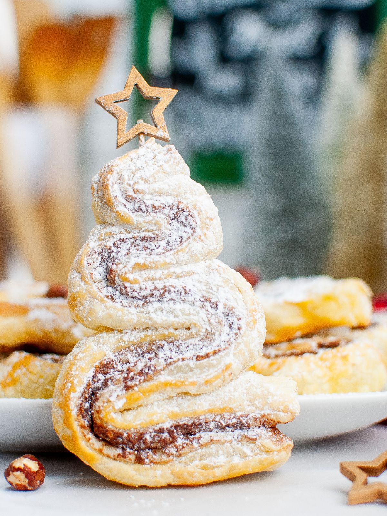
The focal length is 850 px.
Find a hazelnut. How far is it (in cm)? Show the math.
Position in the image: (25, 473)
Edge pixels: (4, 476), (45, 471)
Size in the image = sqrt((45 - 4)**2 + (476 - 471)**2) = 41 px
Real size ~ 1.3 cm
Distance from the camera = focal length * real size / size in the image = 850 * 1.3 / 41 = 27.0 cm
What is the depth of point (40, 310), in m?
0.340
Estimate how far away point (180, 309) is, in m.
0.281
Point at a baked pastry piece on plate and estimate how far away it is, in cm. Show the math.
Position in the image: (166, 339)
Edge pixels: (135, 151), (189, 484)
Size in the image = sqrt((189 - 135)**2 + (484 - 151)**2) = 337 px
Real size ~ 11.1 cm
Distance from the camera = focal length * real size / size in the image = 850 * 11.1 / 337 = 28.0 cm
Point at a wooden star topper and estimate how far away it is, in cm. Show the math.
Position in the image: (140, 125)
Edge pixels: (116, 93), (170, 138)
Size in the image = sqrt((170 - 116)**2 + (138 - 93)**2) = 70 px
Real size ~ 2.5 cm
Distance from the camera = focal length * real size / size in the image = 850 * 2.5 / 70 = 30.4 cm
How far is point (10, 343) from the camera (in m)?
0.332
